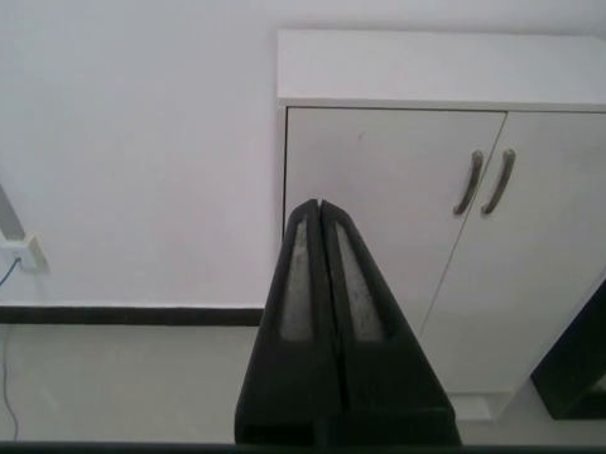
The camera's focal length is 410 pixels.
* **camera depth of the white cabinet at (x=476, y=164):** 41.5 centimetres
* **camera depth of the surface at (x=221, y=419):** 78.7 centimetres
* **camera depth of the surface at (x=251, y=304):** 90.0 centimetres
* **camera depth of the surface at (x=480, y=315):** 58.8 centimetres
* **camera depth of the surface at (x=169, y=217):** 73.2 centimetres
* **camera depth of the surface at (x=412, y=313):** 57.7 centimetres
